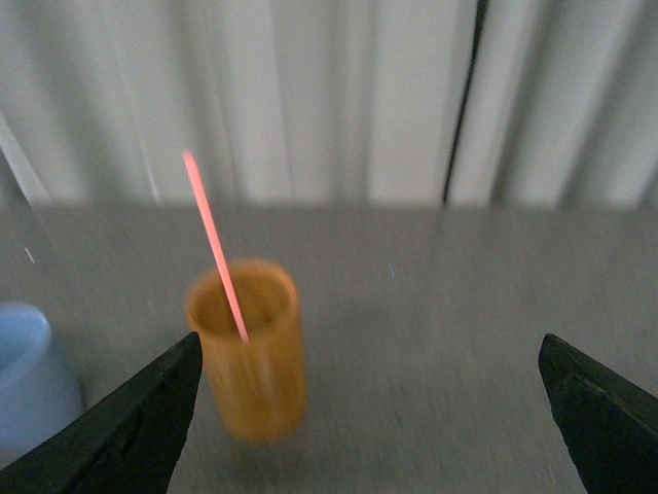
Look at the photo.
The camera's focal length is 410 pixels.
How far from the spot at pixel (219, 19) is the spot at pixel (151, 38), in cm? 8.6
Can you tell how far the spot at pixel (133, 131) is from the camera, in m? 0.579
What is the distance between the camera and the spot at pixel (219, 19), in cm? 48.9
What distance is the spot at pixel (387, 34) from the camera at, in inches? 19.0
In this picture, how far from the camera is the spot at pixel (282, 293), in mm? 310
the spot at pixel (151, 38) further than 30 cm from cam yes
